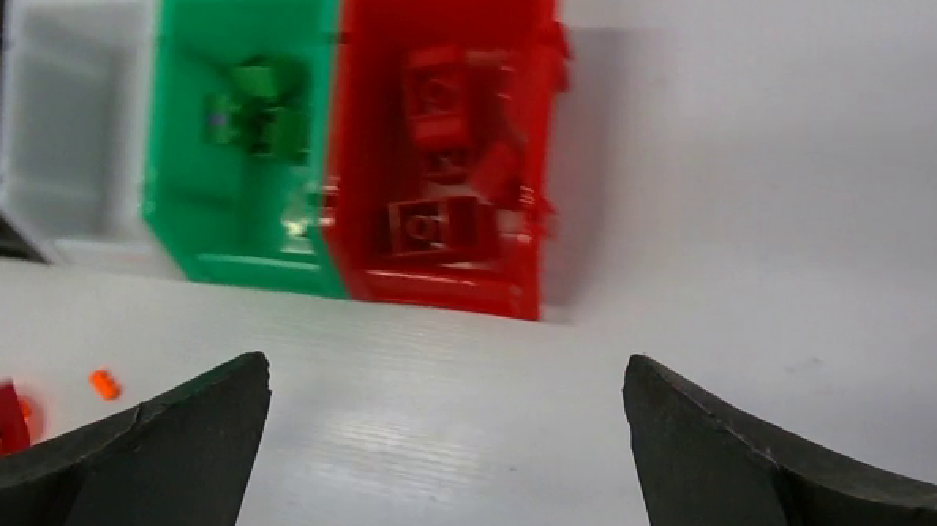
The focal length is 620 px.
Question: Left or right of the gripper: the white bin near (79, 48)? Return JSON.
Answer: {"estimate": "left"}

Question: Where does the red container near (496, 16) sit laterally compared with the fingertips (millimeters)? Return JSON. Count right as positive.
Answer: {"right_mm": 20}

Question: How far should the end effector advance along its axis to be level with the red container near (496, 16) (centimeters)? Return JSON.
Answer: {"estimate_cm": 24.7}

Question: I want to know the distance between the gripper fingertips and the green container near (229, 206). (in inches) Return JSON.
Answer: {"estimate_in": 12.4}

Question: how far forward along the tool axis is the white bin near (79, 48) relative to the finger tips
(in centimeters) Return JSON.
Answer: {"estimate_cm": 32.0}

